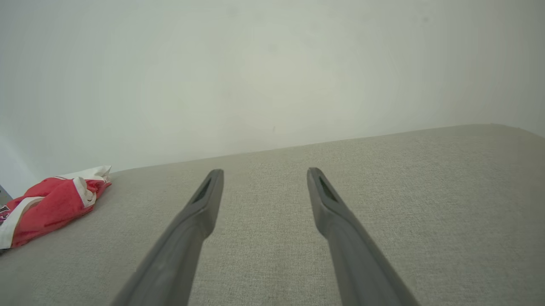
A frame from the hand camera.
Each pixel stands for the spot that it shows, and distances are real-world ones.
Give an estimate of the distance between point x=178, y=241 and point x=133, y=119. 0.780 m.
I wonder if point x=178, y=241 is further away from the camera than point x=285, y=245. Reply YES or NO. NO.
Point x=297, y=152 — depth? 0.431 m.
which is deeper point x=145, y=161 or point x=328, y=134 Point x=145, y=161.
Work out how far point x=133, y=119 is from the camera's viewpoint. 0.684 m.
please estimate depth for point x=113, y=262 0.263 m.
What is the Euclidean distance between point x=145, y=161 and point x=328, y=134? 0.651 m.
